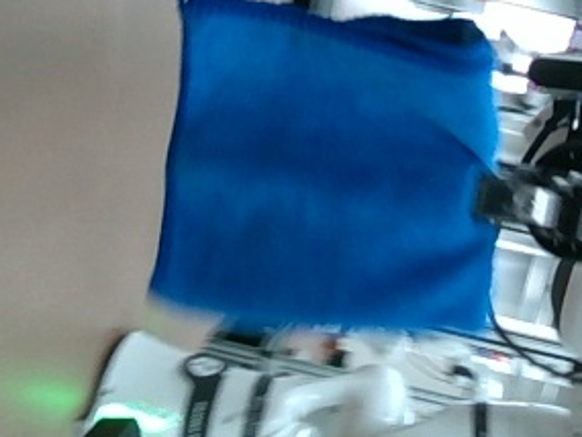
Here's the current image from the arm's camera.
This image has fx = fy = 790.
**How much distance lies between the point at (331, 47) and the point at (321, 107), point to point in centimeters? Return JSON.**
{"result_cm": 3.1}

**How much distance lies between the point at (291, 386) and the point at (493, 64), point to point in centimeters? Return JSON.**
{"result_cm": 69.0}

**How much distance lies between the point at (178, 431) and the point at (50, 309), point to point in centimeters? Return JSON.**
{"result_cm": 27.6}

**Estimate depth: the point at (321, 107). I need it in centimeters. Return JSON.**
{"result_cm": 40.9}

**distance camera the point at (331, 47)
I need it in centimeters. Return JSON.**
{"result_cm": 40.7}

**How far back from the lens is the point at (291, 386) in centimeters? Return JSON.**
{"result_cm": 102.9}

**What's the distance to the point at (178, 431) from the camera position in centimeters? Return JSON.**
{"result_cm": 103.7}

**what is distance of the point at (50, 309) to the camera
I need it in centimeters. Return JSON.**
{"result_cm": 84.9}

